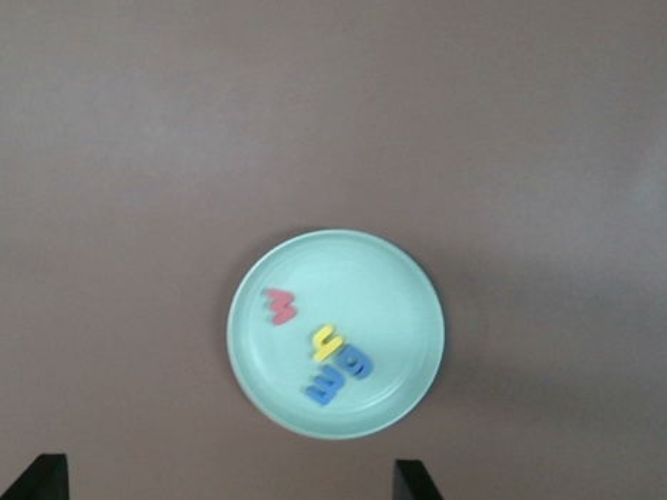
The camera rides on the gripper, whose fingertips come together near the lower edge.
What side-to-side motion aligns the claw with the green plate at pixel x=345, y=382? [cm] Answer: 8.7 right
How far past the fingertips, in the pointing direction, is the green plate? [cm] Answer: 37.1
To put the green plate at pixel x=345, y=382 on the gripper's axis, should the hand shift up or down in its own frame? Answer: down
